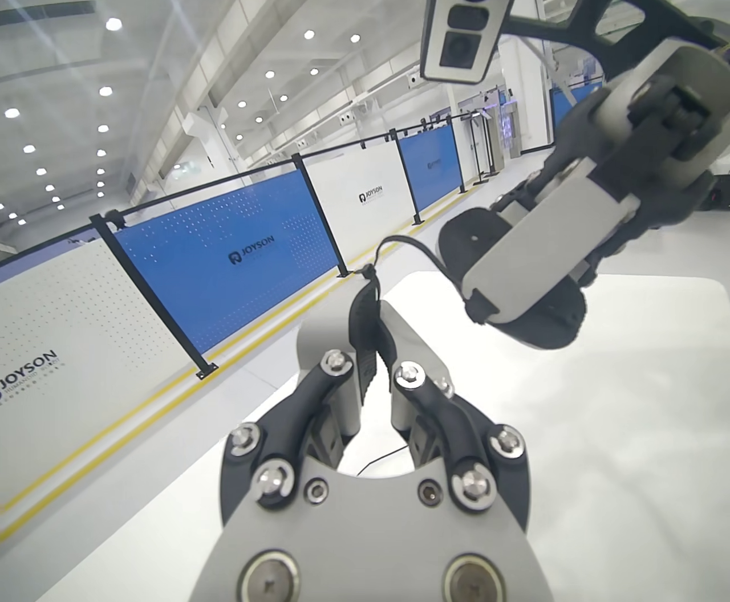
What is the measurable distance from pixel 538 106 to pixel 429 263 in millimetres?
4032

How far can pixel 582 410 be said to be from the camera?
29.5 centimetres

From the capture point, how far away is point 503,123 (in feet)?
14.570

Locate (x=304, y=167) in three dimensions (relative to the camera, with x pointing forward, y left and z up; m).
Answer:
(2.405, 0.590, 1.196)

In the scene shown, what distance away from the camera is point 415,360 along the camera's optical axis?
0.304 feet

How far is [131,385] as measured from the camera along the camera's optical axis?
1.697 meters

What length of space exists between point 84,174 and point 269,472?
7663 mm

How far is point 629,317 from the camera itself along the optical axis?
14.93 inches

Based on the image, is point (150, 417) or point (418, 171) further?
point (418, 171)

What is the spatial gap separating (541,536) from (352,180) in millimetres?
3016

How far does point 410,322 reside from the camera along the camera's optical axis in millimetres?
557

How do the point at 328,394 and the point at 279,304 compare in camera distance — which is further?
the point at 279,304

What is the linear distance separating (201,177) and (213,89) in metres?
1.574

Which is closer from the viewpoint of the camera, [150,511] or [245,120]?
[150,511]

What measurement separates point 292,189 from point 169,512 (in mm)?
2408

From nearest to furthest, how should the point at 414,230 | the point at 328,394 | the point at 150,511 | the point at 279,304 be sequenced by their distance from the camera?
the point at 328,394 < the point at 150,511 < the point at 279,304 < the point at 414,230

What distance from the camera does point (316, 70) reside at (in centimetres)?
487.4

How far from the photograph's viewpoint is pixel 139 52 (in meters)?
3.227

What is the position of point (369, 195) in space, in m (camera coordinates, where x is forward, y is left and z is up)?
(3.017, 0.010, 1.183)

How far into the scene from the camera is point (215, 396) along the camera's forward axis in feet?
5.819

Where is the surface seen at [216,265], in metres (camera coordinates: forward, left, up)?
(2.004, 1.154, 0.272)

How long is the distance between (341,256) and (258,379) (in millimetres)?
1573

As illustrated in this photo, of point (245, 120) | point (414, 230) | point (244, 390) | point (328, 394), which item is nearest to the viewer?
point (328, 394)
